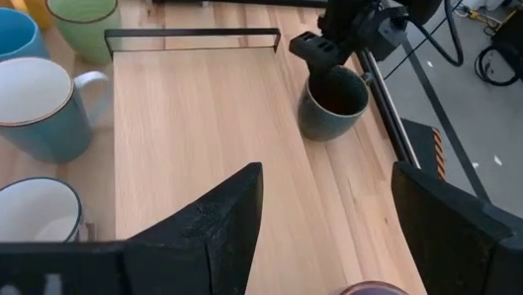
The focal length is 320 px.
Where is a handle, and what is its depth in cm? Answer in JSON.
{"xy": [93, 76], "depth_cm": 40.0}
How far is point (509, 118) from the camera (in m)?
2.034
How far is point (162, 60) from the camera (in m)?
0.385
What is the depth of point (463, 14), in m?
2.563
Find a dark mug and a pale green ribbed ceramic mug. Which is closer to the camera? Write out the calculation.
Dark mug: at (335, 95), depth ≈ 53.6 cm
Pale green ribbed ceramic mug: at (82, 3), depth ≈ 47.6 cm
Depths: 47.6 < 53.6
Closer to the camera: pale green ribbed ceramic mug
